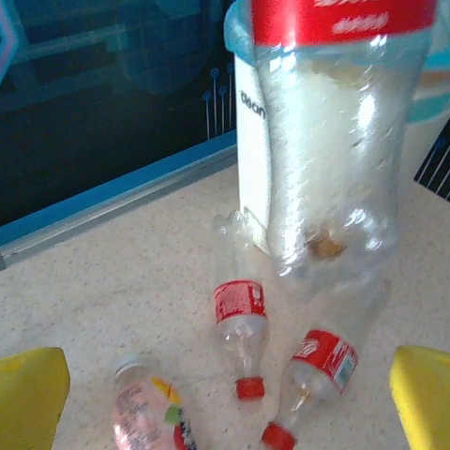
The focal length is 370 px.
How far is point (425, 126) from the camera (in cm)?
34.5
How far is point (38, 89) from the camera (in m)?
0.506
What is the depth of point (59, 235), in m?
0.586
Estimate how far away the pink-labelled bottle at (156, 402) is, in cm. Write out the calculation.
True span ~ 6.5 cm
Opposite edges: (113, 402), (182, 402)
Span in the image = 182 - 113 = 69 px
Distance from the camera = focal length * true span / span in the image = 370 * 6.5 / 69 = 34.9 cm
